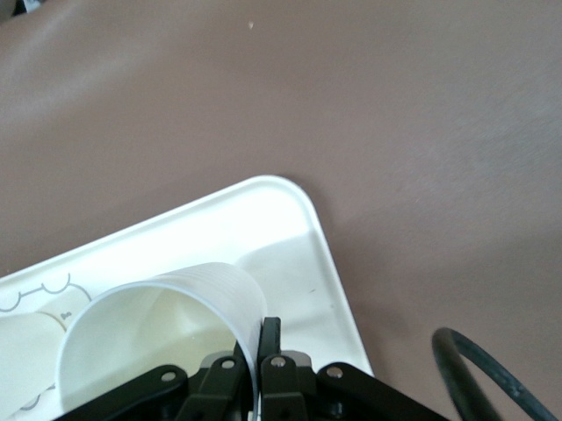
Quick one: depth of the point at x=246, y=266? around 22.7 centimetres
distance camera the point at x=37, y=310 around 26.1 centimetres
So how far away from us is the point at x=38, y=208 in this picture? around 27.2 centimetres
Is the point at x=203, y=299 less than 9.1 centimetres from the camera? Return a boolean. false
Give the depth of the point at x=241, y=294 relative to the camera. around 15.8 centimetres
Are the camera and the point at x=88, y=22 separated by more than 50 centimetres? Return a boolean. false
